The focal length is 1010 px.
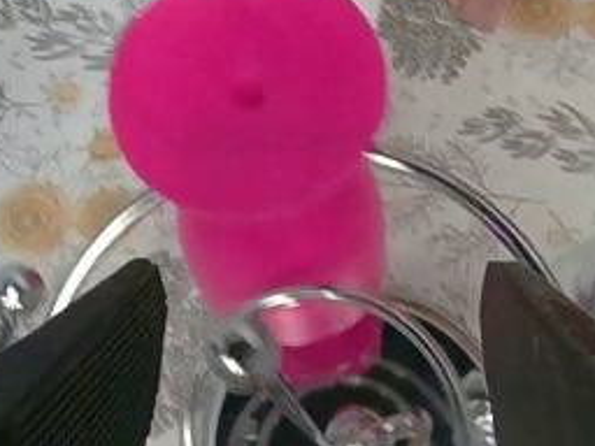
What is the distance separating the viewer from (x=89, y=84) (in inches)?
21.13

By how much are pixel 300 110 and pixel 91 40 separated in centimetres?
30.6

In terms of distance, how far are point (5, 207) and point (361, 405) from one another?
208 mm

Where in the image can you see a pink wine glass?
[247, 94]

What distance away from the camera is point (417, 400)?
47.3cm

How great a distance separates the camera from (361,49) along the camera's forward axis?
0.881 ft

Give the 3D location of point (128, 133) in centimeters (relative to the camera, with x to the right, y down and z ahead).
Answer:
(-4.4, -2.4, 26.7)

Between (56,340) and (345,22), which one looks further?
(345,22)

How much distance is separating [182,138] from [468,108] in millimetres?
280

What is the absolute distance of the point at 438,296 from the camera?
492 mm

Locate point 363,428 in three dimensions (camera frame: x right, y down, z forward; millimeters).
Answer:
(31, 94, 468)

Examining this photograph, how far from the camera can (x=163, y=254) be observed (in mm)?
509

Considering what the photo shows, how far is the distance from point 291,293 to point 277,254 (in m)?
0.018

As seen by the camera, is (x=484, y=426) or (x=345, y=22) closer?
(x=345, y=22)

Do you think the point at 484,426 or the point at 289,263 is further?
the point at 484,426

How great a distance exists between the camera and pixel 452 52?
0.526 metres

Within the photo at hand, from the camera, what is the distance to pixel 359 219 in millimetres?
354

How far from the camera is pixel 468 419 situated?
18.65 inches
